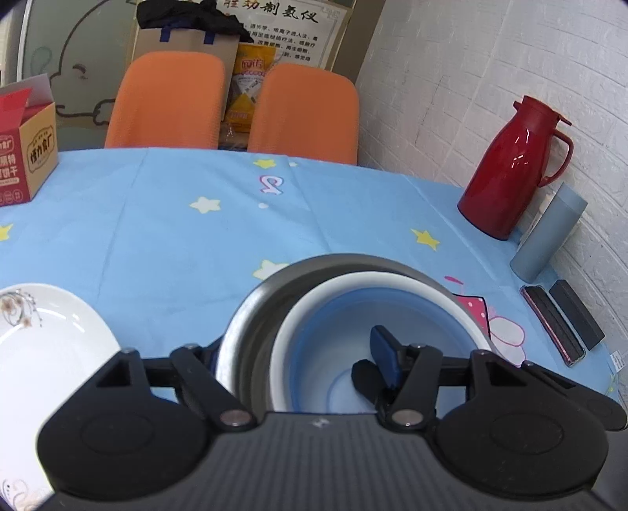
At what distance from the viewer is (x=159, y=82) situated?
64.9 cm

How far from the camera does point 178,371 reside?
78 millimetres

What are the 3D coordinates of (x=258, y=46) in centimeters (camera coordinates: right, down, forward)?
(-28.3, -92.5, 99.0)

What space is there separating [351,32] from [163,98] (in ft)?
3.05

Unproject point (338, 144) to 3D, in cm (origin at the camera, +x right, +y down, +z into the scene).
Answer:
(4.6, -40.0, 95.4)

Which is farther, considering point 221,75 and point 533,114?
point 221,75

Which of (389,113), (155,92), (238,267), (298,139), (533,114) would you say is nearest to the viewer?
(238,267)

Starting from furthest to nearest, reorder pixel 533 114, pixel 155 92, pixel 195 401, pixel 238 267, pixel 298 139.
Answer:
pixel 298 139
pixel 155 92
pixel 533 114
pixel 238 267
pixel 195 401

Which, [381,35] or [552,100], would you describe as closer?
[552,100]

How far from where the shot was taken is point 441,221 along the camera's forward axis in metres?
0.50

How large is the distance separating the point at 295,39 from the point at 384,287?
1356 mm

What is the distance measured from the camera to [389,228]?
16.34 inches

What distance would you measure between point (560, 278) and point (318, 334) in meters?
0.58

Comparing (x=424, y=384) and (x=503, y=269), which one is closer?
(x=424, y=384)

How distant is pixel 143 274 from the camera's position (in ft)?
0.76

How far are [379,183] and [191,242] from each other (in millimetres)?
370

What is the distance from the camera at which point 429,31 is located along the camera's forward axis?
747 millimetres

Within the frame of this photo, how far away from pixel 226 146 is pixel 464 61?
0.90 metres

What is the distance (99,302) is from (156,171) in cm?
24.1

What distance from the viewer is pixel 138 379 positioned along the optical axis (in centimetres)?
6.8

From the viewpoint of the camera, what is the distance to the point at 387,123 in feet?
3.38

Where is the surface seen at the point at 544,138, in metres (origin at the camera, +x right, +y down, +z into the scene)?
(0.417, -0.234, 0.403)

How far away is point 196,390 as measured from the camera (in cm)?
6.9
